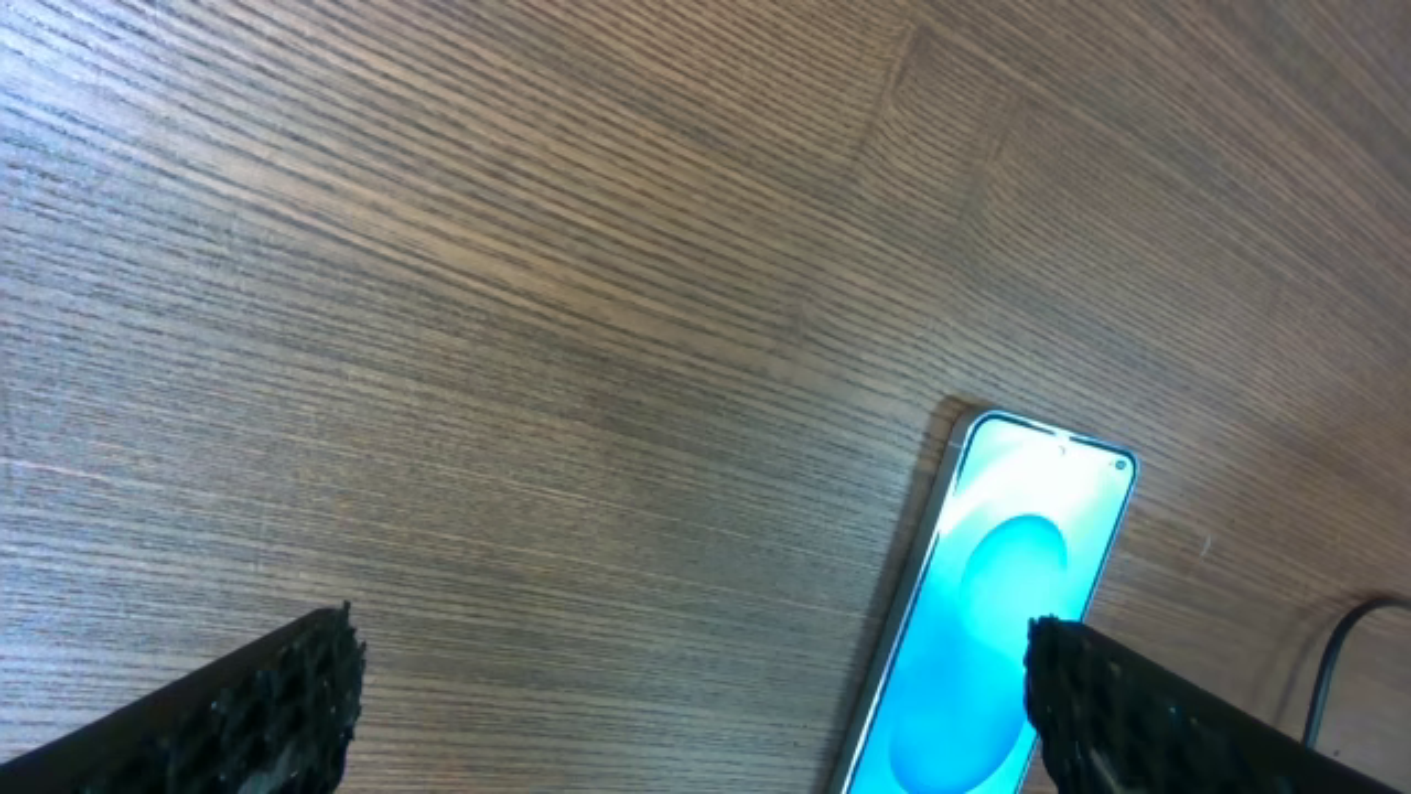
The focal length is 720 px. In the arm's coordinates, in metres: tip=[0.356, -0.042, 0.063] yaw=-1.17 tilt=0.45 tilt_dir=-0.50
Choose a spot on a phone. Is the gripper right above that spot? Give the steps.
Phone: at (1037, 484)
Going straight down, the gripper lands at: (585, 484)
Error right in the image: about 0.131 m
Error up in the image: about -0.011 m
Image right, in the arm's axes = (cos(yaw), sin(yaw)) = (cos(-1.17), sin(-1.17)) = (0.390, -0.921)
Image up, in the arm's axes = (-sin(yaw), cos(yaw)) = (0.921, 0.390)
Move = error right * image right + error up * image up = 0.131 * (0.390, -0.921) + (-0.011) * (0.921, 0.390) = (0.041, -0.125) m
New position = tip + move = (0.356, -0.042) + (0.041, -0.125) = (0.397, -0.167) m
Length of the move = sqrt(0.041^2 + (-0.125)^2) = 0.132 m
Lined up (within 0.02 m)? 0.132 >= 0.02, so no
